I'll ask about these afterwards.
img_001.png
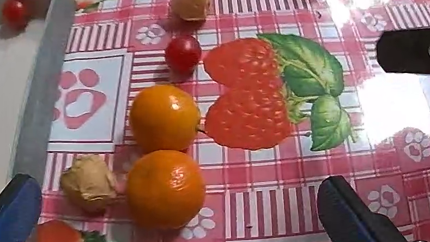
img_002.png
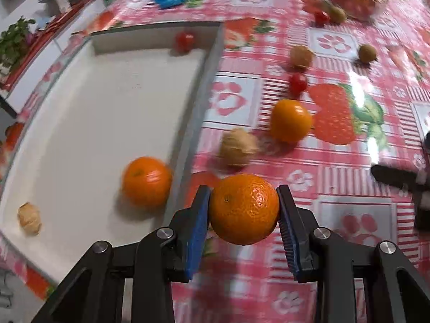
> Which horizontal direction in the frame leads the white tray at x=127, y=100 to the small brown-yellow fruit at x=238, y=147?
Right
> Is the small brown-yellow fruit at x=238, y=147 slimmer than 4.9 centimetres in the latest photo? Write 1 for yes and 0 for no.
1
